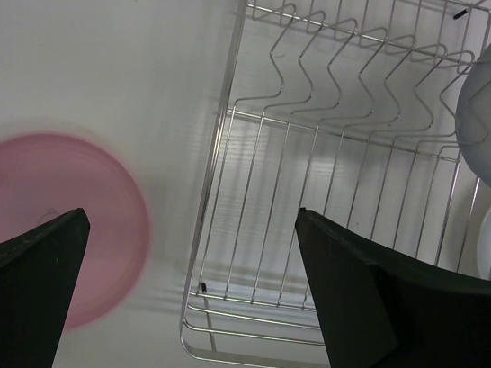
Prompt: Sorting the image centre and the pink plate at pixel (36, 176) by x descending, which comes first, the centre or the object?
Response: The centre.

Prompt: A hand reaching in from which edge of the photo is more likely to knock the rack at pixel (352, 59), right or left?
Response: Right.

